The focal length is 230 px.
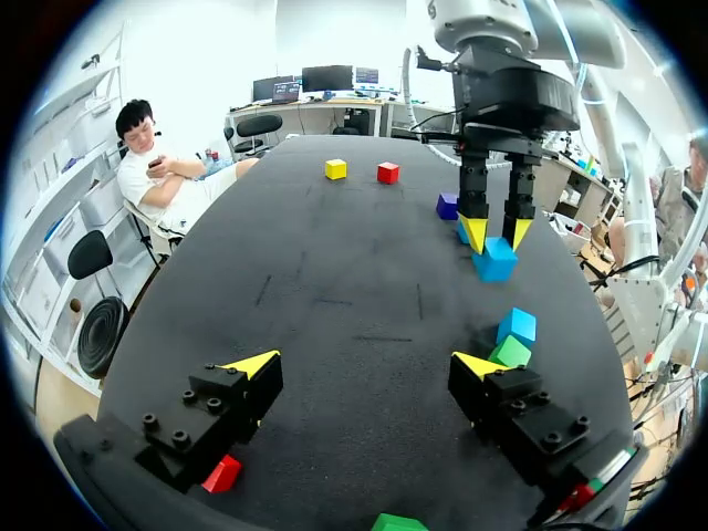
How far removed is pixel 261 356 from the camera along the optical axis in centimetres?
9.7

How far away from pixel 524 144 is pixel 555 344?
0.22 m

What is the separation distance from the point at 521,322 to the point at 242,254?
32.2cm

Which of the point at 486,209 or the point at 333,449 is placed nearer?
the point at 333,449

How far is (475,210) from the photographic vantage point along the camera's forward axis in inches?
6.77

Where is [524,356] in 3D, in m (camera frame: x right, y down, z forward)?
(0.139, 0.075, 0.157)

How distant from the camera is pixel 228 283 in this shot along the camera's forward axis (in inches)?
9.17

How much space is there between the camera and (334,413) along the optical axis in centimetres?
15.4

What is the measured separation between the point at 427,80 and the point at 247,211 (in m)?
2.78

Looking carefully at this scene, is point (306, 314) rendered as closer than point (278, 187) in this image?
Yes

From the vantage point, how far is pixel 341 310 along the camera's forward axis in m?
0.22

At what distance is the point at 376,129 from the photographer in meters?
2.07

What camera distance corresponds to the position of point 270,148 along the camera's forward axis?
1.31m

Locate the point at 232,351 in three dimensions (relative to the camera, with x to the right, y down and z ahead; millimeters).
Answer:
(-121, 74, 180)

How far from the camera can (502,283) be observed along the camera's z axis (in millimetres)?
255

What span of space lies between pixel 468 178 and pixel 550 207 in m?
2.15

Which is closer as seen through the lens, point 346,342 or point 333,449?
point 333,449
